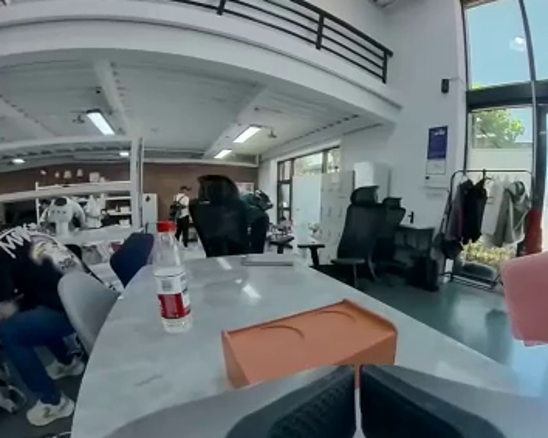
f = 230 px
<question>What's the additional depth of the surface at x=476, y=119 compared with the surface at x=147, y=266, in m? Format: JSON</question>
<answer>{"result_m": 1.30}</answer>
<question>Seen from the camera, which is farther off, the surface at x=485, y=376 or the surface at x=457, y=200? Format: JSON</question>
<answer>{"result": "surface at x=457, y=200"}</answer>
<question>What's the distance between the surface at x=356, y=234 and the surface at x=528, y=249, in m? Format: JSON</question>
<answer>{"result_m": 1.89}</answer>
<question>If I drew a straight line from the surface at x=147, y=186 to the surface at x=457, y=200, how long would it be, in m? Format: JSON</question>
<answer>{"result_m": 6.18}</answer>
<question>At what distance from the camera does the surface at x=528, y=249 appear, in m? Format: JSON</question>
<answer>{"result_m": 1.43}</answer>
<question>the surface at x=356, y=234 or the surface at x=147, y=186 nearer to camera
Format: JSON</question>
<answer>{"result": "surface at x=356, y=234"}</answer>
